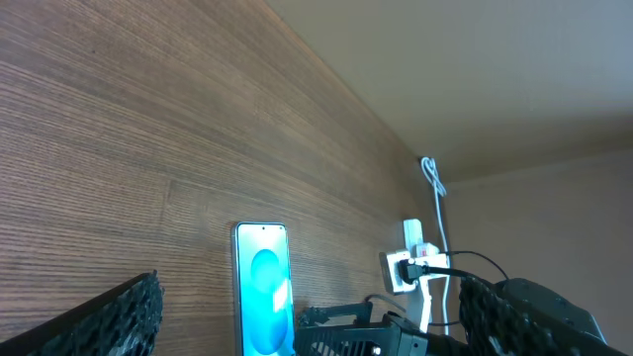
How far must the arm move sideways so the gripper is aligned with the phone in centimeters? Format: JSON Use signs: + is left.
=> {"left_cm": 5.1}
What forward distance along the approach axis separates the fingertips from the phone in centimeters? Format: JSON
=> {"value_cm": 15.3}
